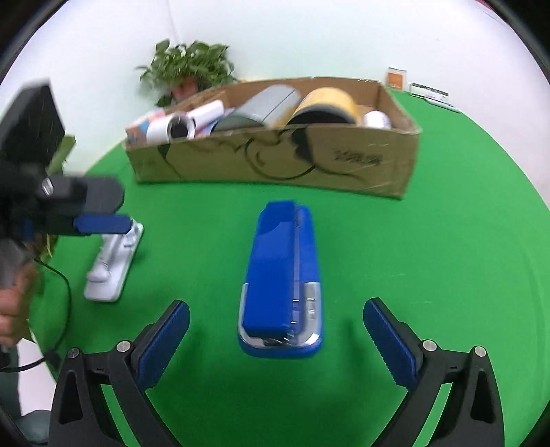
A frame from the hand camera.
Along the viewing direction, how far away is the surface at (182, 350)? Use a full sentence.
The distance from the camera to the surface at (182, 350) is 13.8 centimetres.

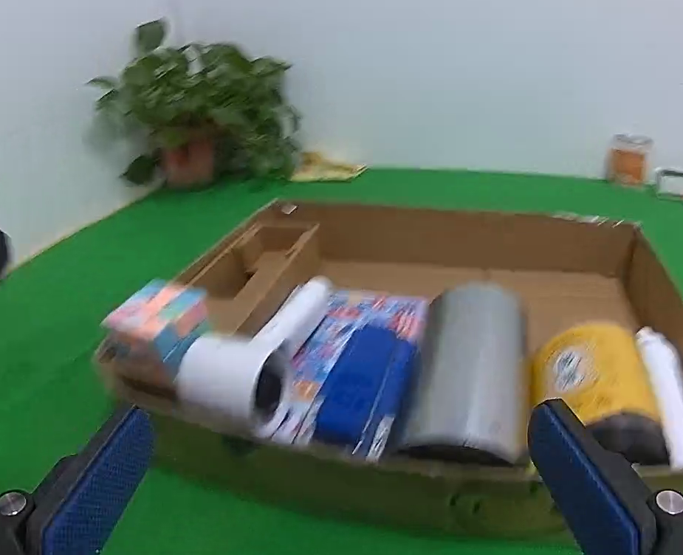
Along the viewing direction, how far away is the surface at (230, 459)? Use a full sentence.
The distance from the camera to the surface at (230, 459) is 25.9 centimetres.

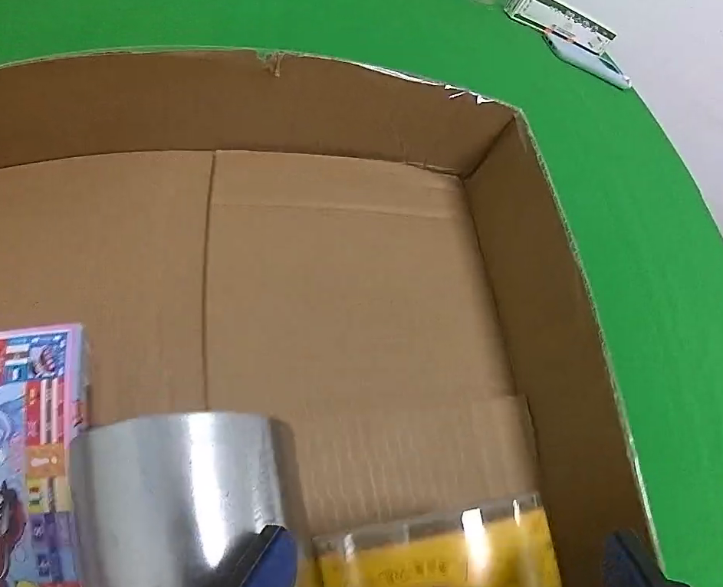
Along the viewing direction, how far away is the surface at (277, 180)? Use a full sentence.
The distance from the camera to the surface at (277, 180) is 27.2 centimetres.

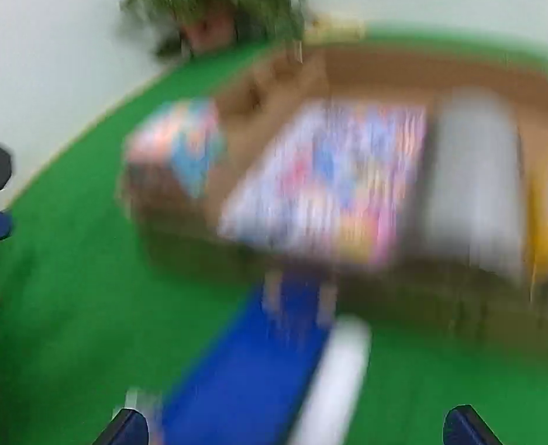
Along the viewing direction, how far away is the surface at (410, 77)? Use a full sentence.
The distance from the camera to the surface at (410, 77) is 35.9 centimetres.

